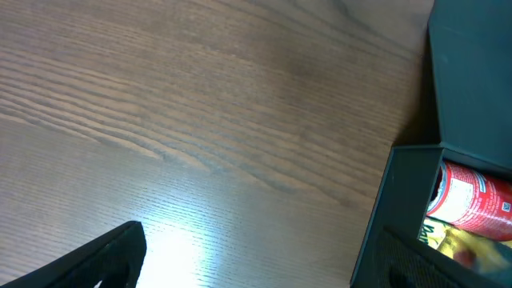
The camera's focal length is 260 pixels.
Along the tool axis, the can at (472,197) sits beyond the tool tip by 132mm.
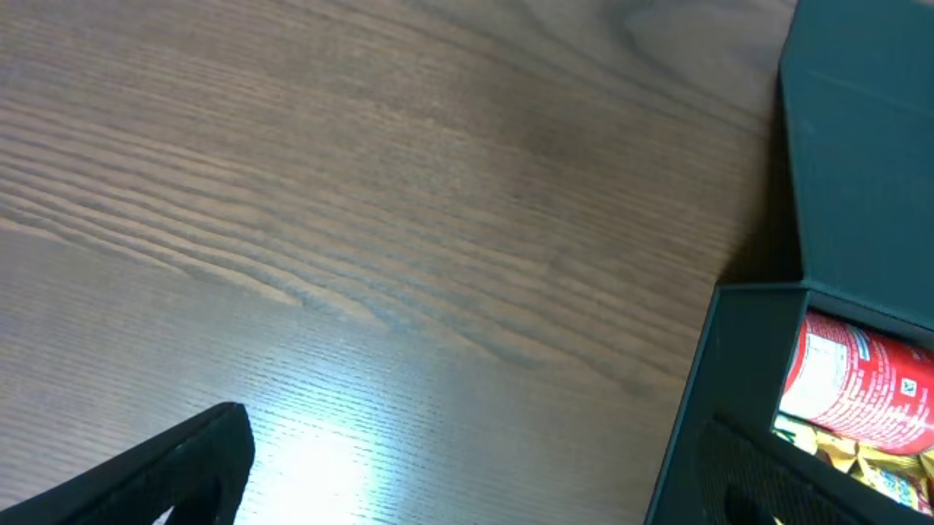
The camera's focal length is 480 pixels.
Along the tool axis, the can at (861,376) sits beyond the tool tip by 133mm.
